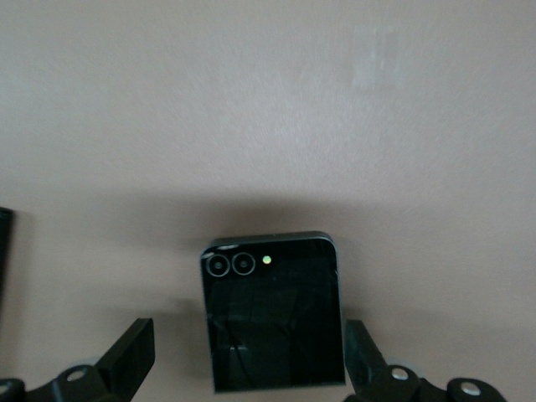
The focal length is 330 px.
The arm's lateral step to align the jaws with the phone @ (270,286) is 10 mm right.
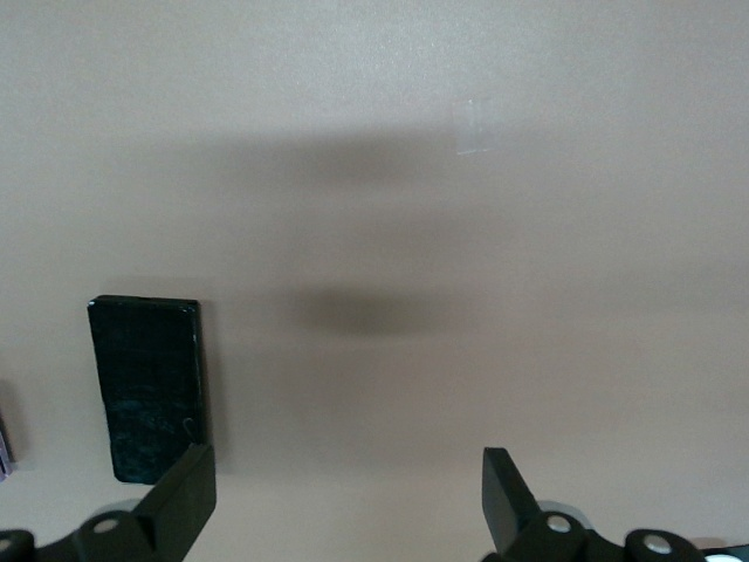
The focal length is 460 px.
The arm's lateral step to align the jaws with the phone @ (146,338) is 148 mm left.
